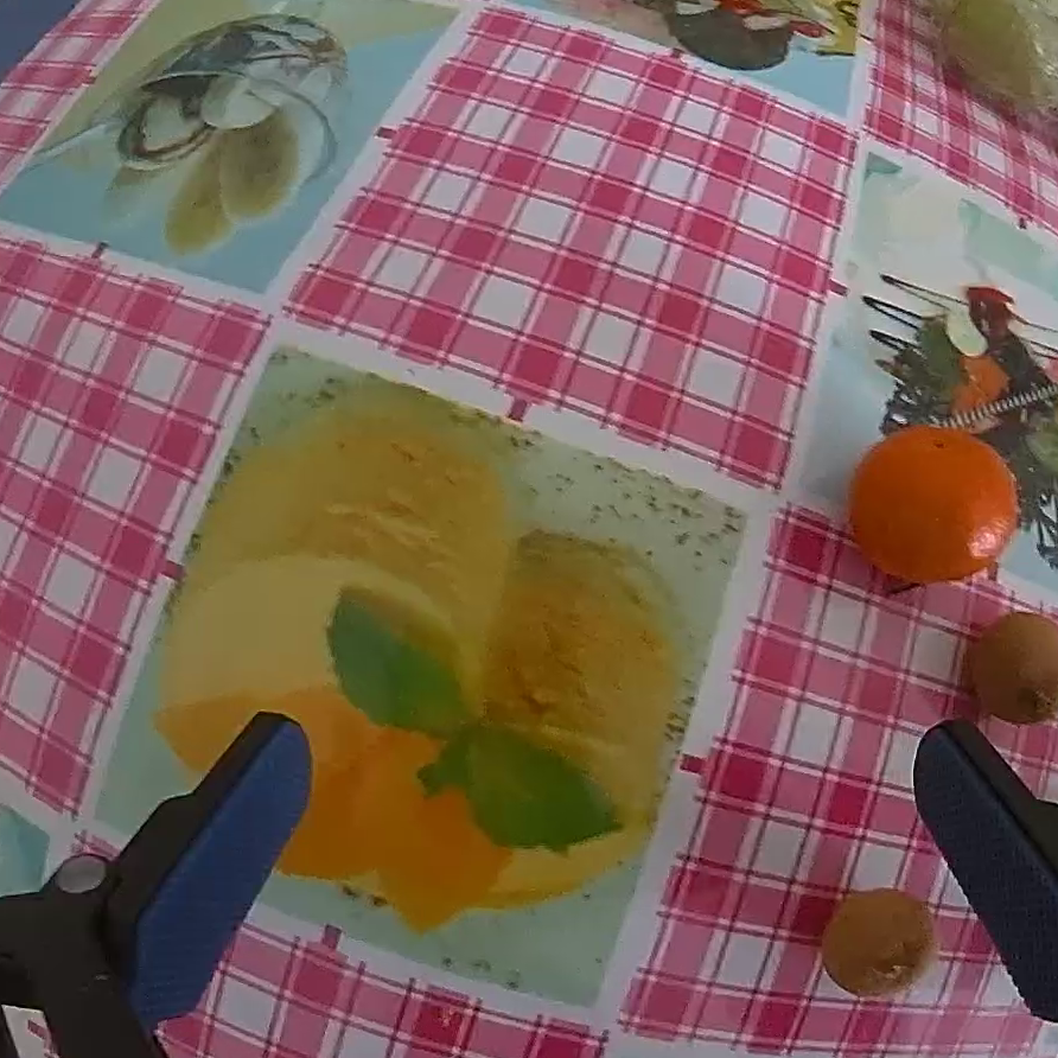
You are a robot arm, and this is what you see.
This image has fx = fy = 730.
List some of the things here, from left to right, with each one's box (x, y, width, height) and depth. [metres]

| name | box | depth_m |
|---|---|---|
| brown kiwi | [821, 887, 115, 111] | 0.118 |
| orange tangerine | [848, 426, 171, 158] | 0.136 |

